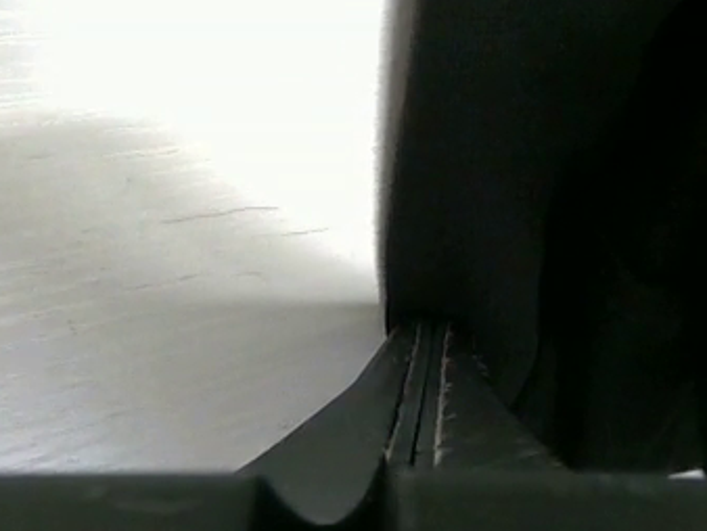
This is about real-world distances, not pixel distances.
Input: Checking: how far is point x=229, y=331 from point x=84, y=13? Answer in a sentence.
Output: In the real scene, point x=229, y=331 and point x=84, y=13 are separated by 5.3 cm, point to point.
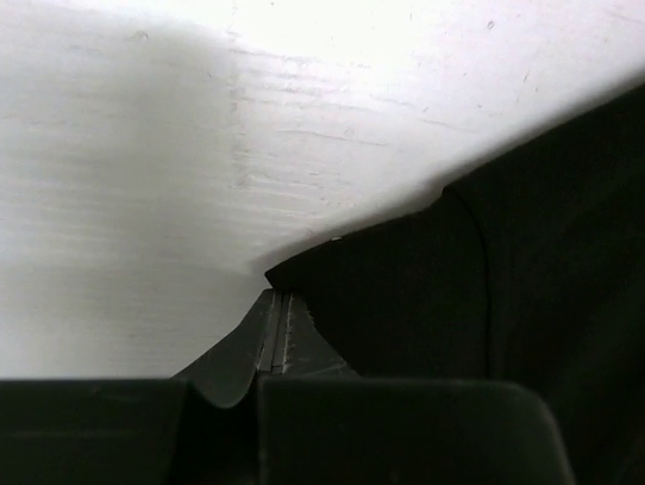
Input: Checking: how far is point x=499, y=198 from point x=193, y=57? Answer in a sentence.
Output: In the real scene, point x=499, y=198 and point x=193, y=57 are separated by 10.4 cm, point to point.
